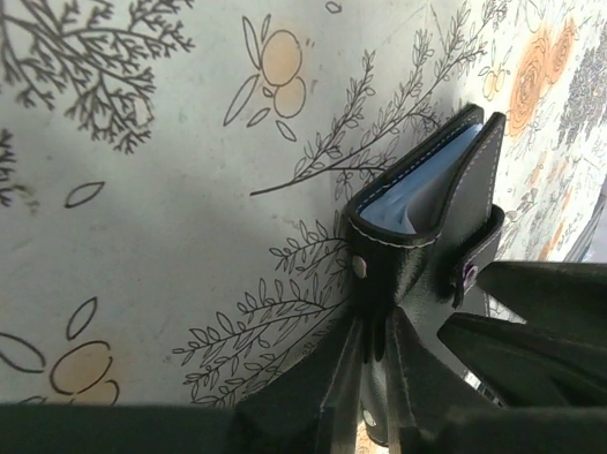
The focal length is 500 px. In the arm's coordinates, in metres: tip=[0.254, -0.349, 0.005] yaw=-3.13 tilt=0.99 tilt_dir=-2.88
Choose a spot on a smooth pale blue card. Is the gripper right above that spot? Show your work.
Smooth pale blue card: at (398, 212)
Spot straight below the gripper: (371, 311)
Gap right in the picture ≈ 0.001 m
Gap up in the picture ≈ 0.038 m
Picture right, in the arm's axes = (cos(yaw), sin(yaw)) = (cos(-3.13), sin(-3.13)) = (-1.000, -0.012)
Picture up, in the arm's axes = (-sin(yaw), cos(yaw)) = (0.012, -1.000)
Move = gap right * picture right + gap up * picture up = 0.001 * (-1.000, -0.012) + 0.038 * (0.012, -1.000) = (-0.001, -0.038) m
Goal = tip + move = (0.254, -0.349) + (-0.001, -0.038) = (0.253, -0.387) m
Length of the move = sqrt((-0.001)^2 + (-0.038)^2) = 0.038 m
Lined up (within 0.02 m)? 0.038 >= 0.02, so no
